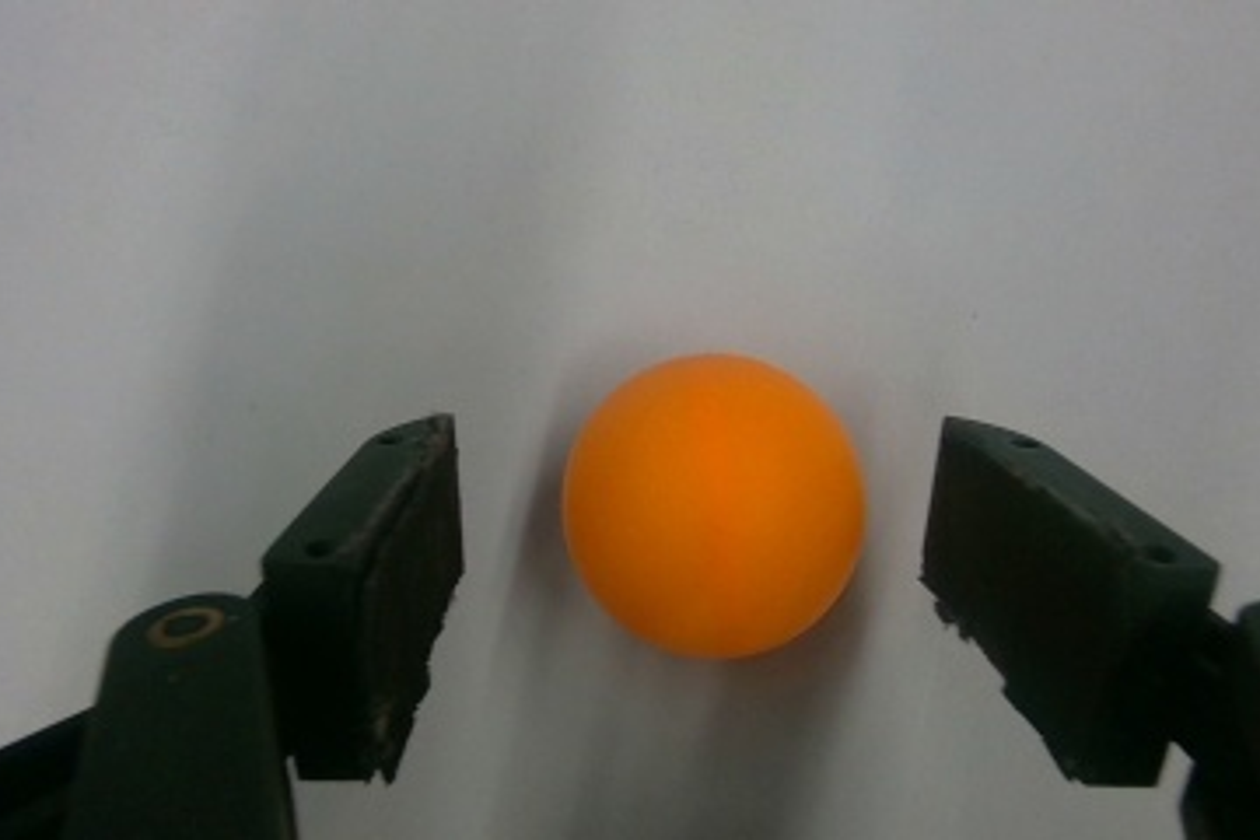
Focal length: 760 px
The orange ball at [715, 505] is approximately 4 cm in width.
